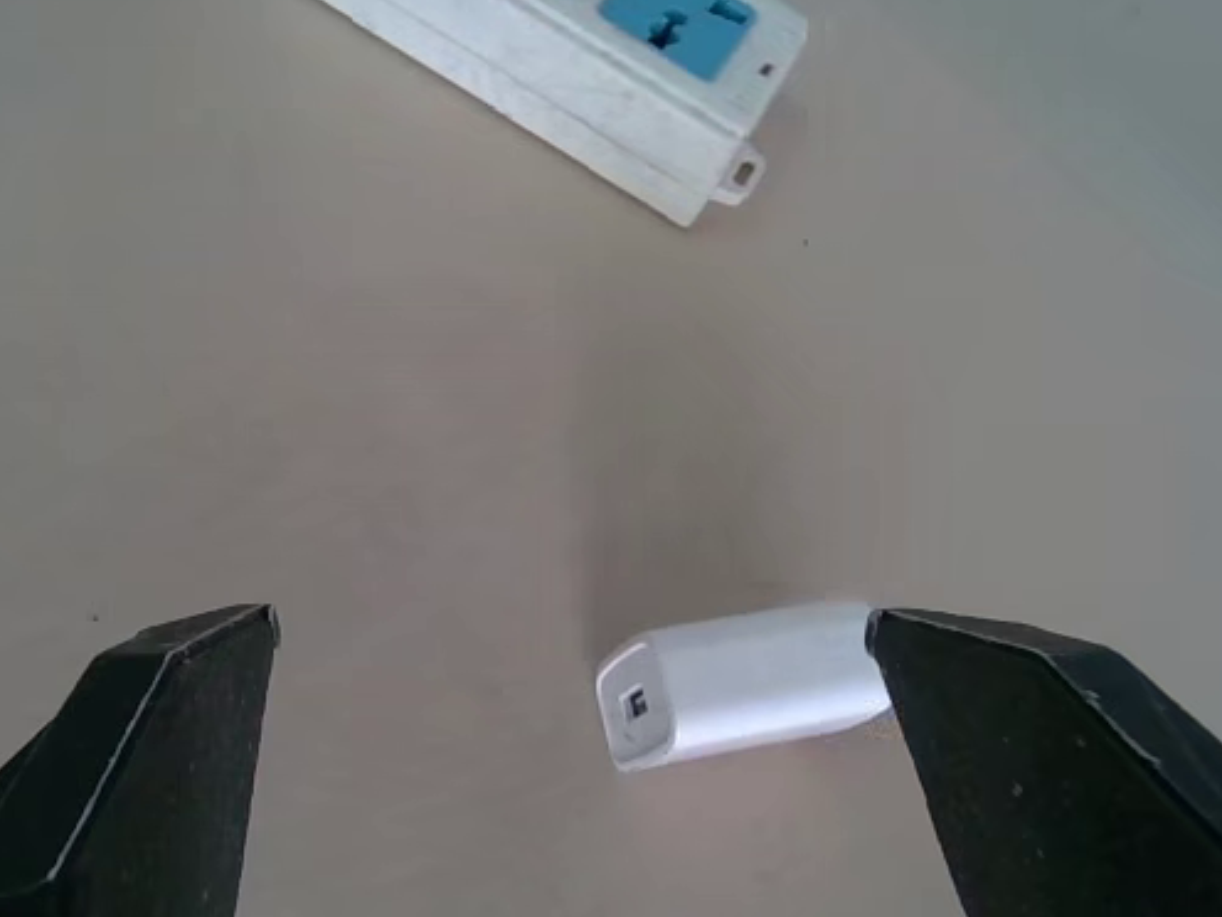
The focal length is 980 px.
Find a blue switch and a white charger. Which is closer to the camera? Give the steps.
Blue switch: at (666, 6), depth ≈ 24.9 cm
White charger: at (782, 676), depth ≈ 18.9 cm
Depths: 18.9 < 24.9
Answer: white charger
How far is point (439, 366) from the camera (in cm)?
23.6
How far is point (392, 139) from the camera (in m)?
0.257
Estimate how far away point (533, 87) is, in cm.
25.6
